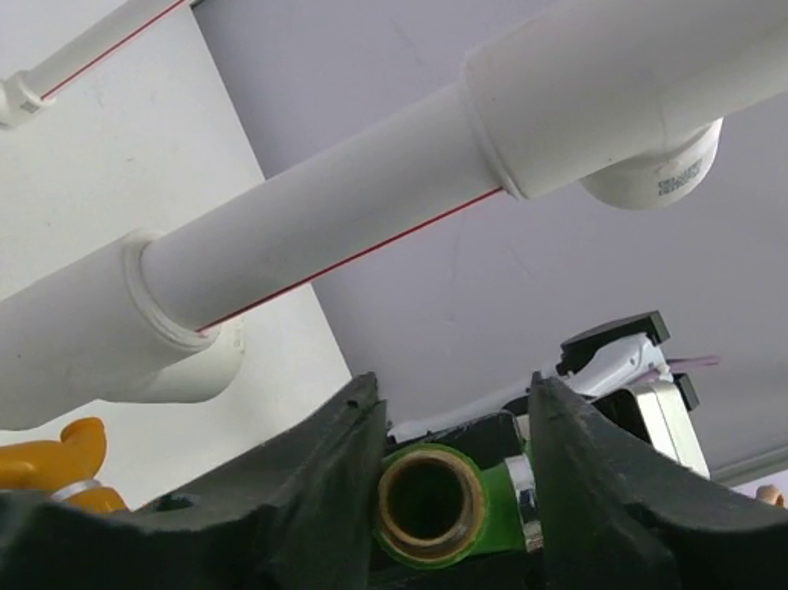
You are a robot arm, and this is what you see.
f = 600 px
Camera view: the white tee fitting @ 81,337 left or right of the gripper?

Left.

Tell me which way, left or right, the TCP should go for the orange faucet @ 60,466.

Left.

If we only count the gripper's forward direction, how far is the orange faucet @ 60,466 from the fingertips?

39 millimetres.

